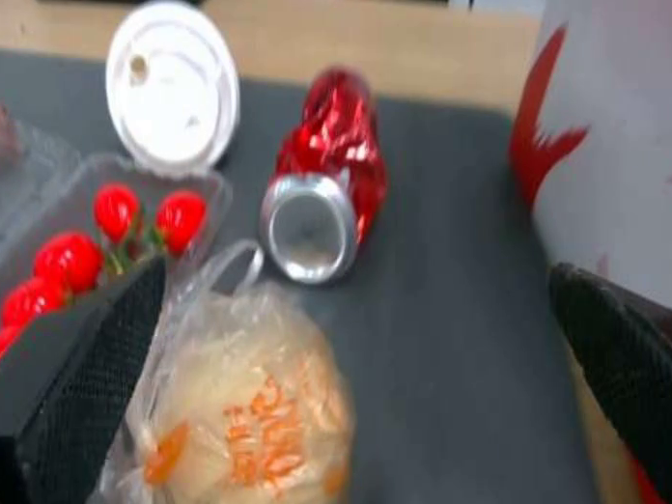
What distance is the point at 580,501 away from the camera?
0.205 meters

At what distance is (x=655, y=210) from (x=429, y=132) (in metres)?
0.235

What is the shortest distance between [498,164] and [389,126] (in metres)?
0.095

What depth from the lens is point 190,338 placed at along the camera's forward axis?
0.183 m

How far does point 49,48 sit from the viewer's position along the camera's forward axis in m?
0.497

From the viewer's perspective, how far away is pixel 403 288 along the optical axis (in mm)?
283

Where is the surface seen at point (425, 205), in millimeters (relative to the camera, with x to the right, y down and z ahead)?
(63, -25, 339)

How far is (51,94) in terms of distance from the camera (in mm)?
428

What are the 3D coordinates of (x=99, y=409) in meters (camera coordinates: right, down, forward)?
(-0.046, 0.023, 0.088)

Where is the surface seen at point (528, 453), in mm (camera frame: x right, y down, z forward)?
(88, 69, 218)

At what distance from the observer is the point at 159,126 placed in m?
0.325

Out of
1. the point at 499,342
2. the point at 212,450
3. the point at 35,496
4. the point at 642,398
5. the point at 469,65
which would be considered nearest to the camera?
the point at 35,496

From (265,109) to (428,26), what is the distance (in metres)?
0.264

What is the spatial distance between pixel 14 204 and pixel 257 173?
6.45 inches

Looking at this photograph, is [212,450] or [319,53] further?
[319,53]

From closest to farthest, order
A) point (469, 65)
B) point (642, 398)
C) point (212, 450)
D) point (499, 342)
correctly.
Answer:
point (642, 398) < point (212, 450) < point (499, 342) < point (469, 65)

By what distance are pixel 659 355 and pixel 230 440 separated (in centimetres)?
12.5

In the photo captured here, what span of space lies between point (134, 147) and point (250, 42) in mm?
238

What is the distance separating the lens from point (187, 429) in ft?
0.535

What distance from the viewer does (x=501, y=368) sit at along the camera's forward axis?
0.815ft

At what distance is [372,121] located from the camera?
1.067ft

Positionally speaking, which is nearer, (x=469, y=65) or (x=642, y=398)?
(x=642, y=398)

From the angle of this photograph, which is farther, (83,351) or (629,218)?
(629,218)
